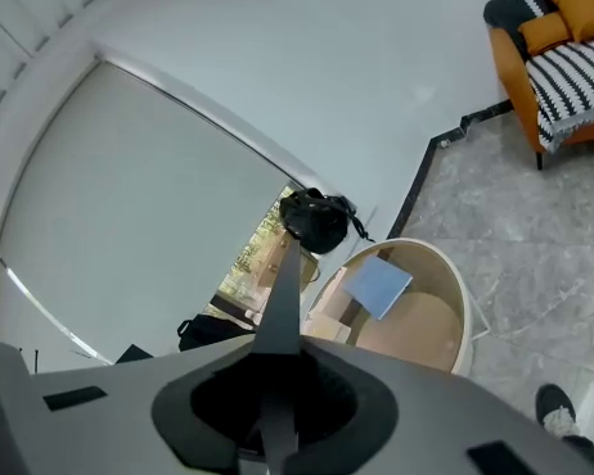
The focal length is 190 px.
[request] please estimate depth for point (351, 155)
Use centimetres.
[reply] 115.0 cm
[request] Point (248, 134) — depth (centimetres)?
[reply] 106.1 cm
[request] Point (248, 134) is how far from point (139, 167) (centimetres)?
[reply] 72.7 cm
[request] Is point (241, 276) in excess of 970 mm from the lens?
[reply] yes
